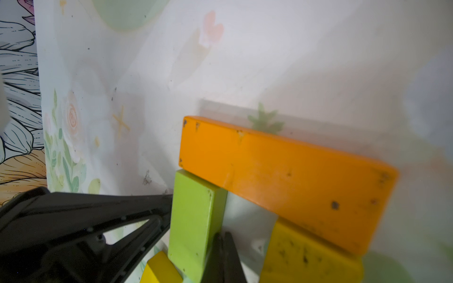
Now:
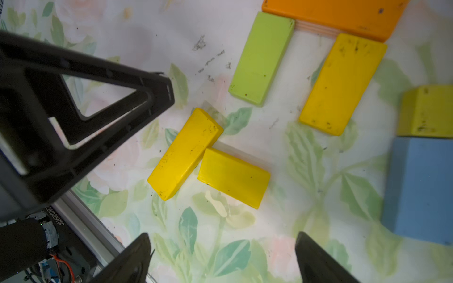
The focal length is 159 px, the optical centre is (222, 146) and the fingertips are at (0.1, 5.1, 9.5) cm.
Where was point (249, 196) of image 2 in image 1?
out of view
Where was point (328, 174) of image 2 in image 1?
out of view
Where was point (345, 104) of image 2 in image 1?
out of view
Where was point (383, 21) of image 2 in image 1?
[344, 226]
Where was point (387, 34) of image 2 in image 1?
[357, 248]
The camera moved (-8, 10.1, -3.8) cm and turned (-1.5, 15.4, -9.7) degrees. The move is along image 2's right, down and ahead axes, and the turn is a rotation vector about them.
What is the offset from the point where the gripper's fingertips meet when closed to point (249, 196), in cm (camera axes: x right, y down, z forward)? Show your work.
Match in image 1: out of view, so can't triangulate
Depth by eye ≈ 13.5 cm
Right of the camera ≈ 2.3 cm
Down from the camera ≈ 3.9 cm
From the fingertips = (right, down, depth) - fingertips = (2.3, 3.9, 13.5) - (0.1, 5.1, 9.5) = (2.2, -1.2, 4.0) cm
Between the fingers? no
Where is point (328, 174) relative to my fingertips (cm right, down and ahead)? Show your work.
Match in image 1: out of view, so can't triangulate
Depth by eye ≈ 12.6 cm
Right of the camera = (x - centre x) × depth / focal length = (328 - 222) × 12.6 / 159 = 8.4 cm
Down from the camera = (y - centre y) × depth / focal length = (174 - 146) × 12.6 / 159 = 2.2 cm
From the fingertips = (right, down, depth) - fingertips = (8.4, 2.2, 12.6) - (0.1, 5.1, 9.5) = (8.3, -2.9, 3.1) cm
Between the fingers? no
